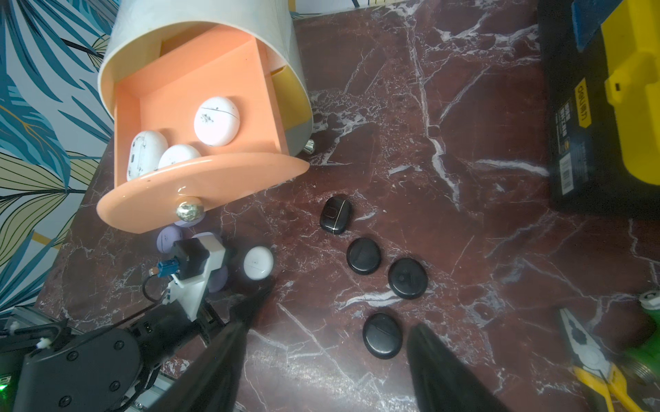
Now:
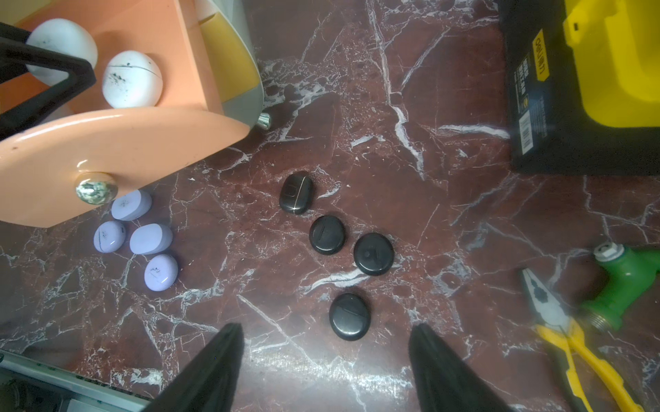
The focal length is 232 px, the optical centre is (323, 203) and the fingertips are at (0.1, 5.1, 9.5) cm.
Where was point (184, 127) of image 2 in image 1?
[263, 166]
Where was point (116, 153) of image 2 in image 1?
[209, 184]
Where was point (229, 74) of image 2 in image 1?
[287, 111]
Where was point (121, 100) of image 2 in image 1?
[209, 137]
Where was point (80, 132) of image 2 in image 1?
[193, 170]
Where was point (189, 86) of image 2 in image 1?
[263, 127]
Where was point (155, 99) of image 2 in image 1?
[233, 135]
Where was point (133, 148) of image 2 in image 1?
[223, 180]
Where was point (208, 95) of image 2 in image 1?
[280, 138]
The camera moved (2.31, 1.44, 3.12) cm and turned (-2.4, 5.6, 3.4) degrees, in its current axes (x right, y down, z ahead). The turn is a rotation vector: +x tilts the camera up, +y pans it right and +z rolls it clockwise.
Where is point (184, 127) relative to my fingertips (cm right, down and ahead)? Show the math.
In image 1: (263, 166)
Lens distortion: small
With the camera's turn undone = (263, 166) rotated by (2.4, -5.6, -3.4) degrees = (235, 159)
Disparity in x = 235 − 184 = 51 px
Pixels from centre = 235 − 323 = -88 px
Depth = (focal length × move right − pixels from centre × move ahead) / disparity = (232 × 2.31 − (-88) × 3.12) / 51 = (535.92 − (-274.56)) / 51 = 810.48 / 51 = 15.9 cm
Right of the camera ≈ -9.6 cm
Down from the camera ≈ -4.8 cm
From the fingertips = (right, down, depth) − fingertips = (-9.6, -4.8, 15.9) − (0.1, 5.1, 9.5) = (-9.7, -9.9, 6.4) cm
If I closed now, would that point be between the fingertips? no
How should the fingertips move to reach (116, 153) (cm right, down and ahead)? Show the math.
In image 1: (209, 184)
Lens distortion: small
With the camera's turn undone = (209, 184) rotated by (2.4, -5.6, -3.4) degrees = (178, 181)
Disparity in x = 178 − 116 = 62 px
Pixels from centre = 178 − 323 = -145 px
Depth = (focal length × move right − pixels from centre × move ahead) / disparity = (232 × 2.31 − (-145) × 3.12) / 62 = (535.92 − (-452.4)) / 62 = 988.32 / 62 = 15.9 cm
Right of the camera ≈ -14.3 cm
Down from the camera ≈ -3.1 cm
From the fingertips = (right, down, depth) − fingertips = (-14.3, -3.1, 15.9) − (0.1, 5.1, 9.5) = (-14.4, -8.2, 6.4) cm
If I closed now, would that point be between the fingertips? no
